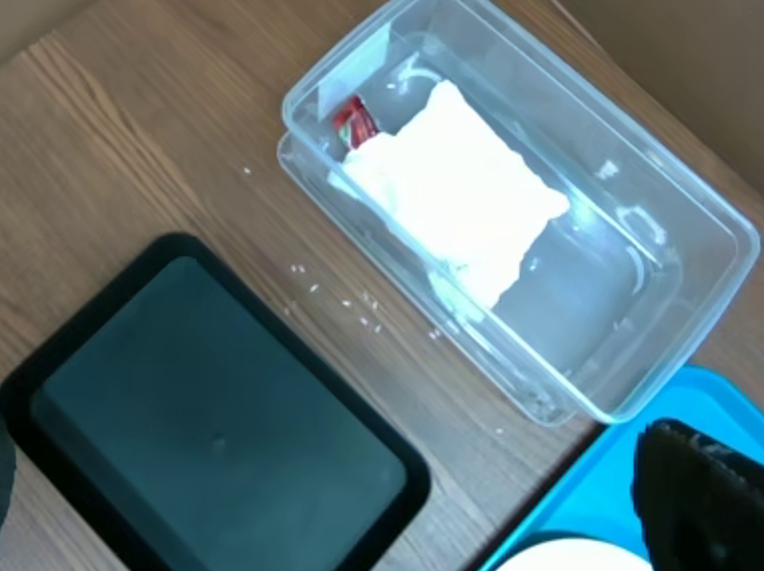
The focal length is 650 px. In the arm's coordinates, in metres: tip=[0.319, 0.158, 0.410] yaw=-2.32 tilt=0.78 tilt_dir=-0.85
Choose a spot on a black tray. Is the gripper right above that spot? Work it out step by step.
Black tray: at (207, 441)
Going straight down, the gripper lands at: (267, 433)
Error right in the picture ≈ -0.044 m
Error up in the picture ≈ -0.007 m
Picture right, in the arm's axes = (cos(yaw), sin(yaw)) = (cos(-2.32), sin(-2.32)) = (-0.681, -0.732)
Picture up, in the arm's axes = (-sin(yaw), cos(yaw)) = (0.732, -0.681)
Move = error right × picture right + error up × picture up = -0.044 × (-0.681, -0.732) + (-0.007) × (0.732, -0.681) = (0.025, 0.037) m
Target = tip + move = (0.319, 0.158) + (0.025, 0.037) = (0.344, 0.195) m
Length of the move = √(0.025² + 0.037²) = 0.045 m
Lined up (within 0.02 m)? 0.045 ≥ 0.02, so no
